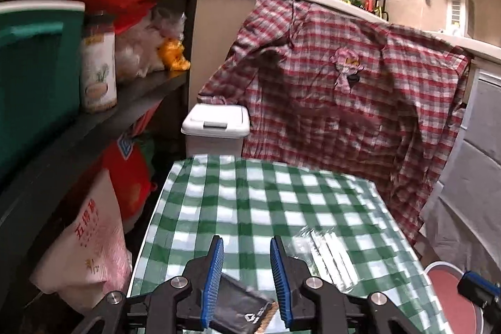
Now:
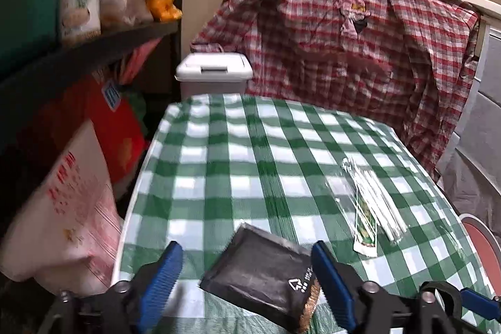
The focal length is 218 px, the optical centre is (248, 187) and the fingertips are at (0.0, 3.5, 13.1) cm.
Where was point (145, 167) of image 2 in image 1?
[151, 221]
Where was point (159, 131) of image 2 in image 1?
[164, 189]
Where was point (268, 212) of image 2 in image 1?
[239, 264]
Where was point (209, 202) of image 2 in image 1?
[197, 253]
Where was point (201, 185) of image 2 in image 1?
[193, 240]
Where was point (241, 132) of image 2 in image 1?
[230, 194]
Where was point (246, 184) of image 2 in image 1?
[226, 241]
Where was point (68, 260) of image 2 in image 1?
[88, 282]
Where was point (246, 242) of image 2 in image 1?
[219, 285]
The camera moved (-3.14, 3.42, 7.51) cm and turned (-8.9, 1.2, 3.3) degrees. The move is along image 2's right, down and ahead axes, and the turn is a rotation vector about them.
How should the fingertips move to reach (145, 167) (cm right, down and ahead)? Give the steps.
Match in image 1: (151, 221)
Lens distortion: too large to triangulate
Depth by eye ≈ 22.4 cm
Right of the camera ≈ -11.4 cm
Down from the camera ≈ -2.3 cm
From the fingertips = (right, down, depth) - fingertips = (-11.4, -2.3, 22.4) - (0.0, 3.5, 13.1) = (-11.4, -5.8, 9.3) cm
Would the fingertips close on that exact spot? no
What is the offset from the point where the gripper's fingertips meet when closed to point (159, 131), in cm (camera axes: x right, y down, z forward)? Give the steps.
Match in image 1: (164, 189)
Lens distortion: too large to triangulate
Depth by eye ≈ 27.3 cm
Right of the camera ≈ -12.1 cm
Down from the camera ≈ -7.6 cm
From the fingertips = (right, down, depth) - fingertips = (-12.1, -7.6, 27.3) - (0.0, 3.5, 13.1) = (-12.1, -11.1, 14.2) cm
Would the fingertips close on that exact spot? no
